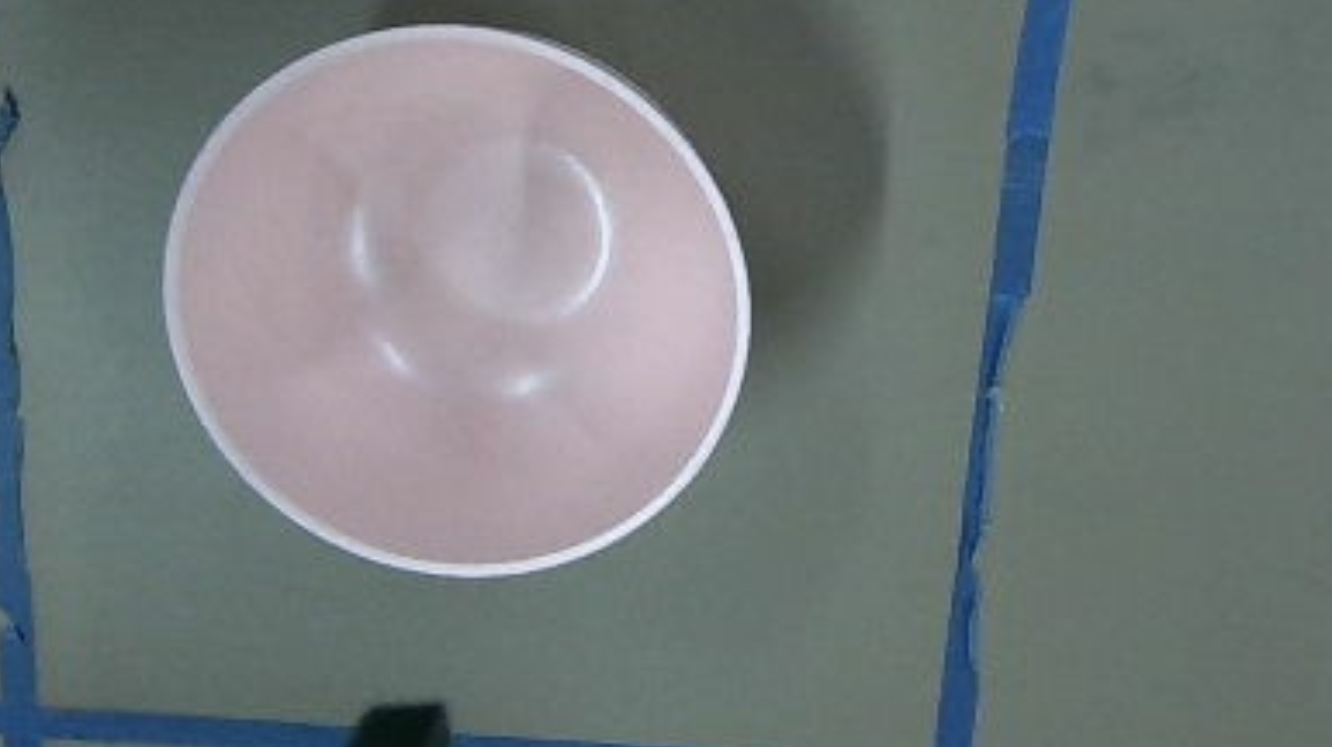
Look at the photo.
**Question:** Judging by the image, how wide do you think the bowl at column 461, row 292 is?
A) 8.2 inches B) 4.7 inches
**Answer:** B)

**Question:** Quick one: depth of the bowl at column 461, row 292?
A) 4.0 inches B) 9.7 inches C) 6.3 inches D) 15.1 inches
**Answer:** D)

